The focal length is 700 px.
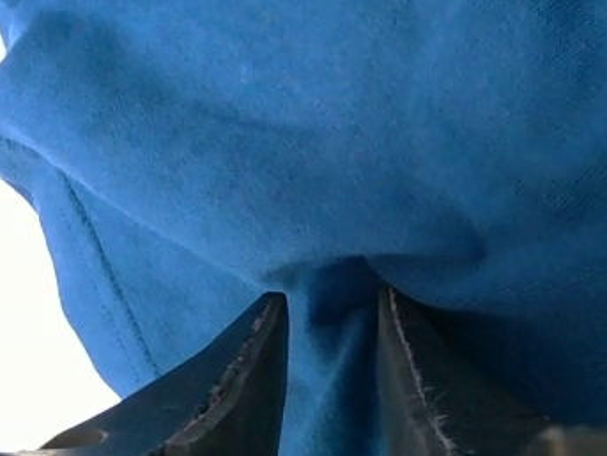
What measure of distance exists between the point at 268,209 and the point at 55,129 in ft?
0.191

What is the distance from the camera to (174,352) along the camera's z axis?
0.183m

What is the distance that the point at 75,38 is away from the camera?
16.1 cm

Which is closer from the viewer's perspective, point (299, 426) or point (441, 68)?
point (441, 68)

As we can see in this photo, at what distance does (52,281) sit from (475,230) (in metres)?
0.151

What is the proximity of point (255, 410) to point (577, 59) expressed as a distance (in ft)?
0.239

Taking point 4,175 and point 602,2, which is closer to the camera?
point 602,2

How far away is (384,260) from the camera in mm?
136

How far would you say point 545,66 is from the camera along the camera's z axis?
0.348 feet

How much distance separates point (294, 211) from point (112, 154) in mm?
46

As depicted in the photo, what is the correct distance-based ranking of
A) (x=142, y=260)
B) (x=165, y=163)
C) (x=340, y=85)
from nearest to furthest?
(x=340, y=85), (x=165, y=163), (x=142, y=260)

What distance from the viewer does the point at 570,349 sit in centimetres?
12.2

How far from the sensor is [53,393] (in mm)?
243

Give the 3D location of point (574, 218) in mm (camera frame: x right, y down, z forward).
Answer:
(45, -2, 113)

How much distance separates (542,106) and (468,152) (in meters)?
0.015

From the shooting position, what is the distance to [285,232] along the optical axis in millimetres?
141

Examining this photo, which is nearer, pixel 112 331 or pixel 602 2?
pixel 602 2

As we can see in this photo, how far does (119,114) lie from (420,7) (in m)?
0.071

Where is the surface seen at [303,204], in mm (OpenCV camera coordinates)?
(0, -5, 138)

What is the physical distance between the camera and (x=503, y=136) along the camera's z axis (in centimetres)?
11.2

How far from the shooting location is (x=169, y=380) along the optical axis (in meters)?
0.097

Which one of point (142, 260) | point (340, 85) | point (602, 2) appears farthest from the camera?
point (142, 260)

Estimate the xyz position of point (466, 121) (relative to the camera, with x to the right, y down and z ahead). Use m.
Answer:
(0.027, -0.018, 0.115)
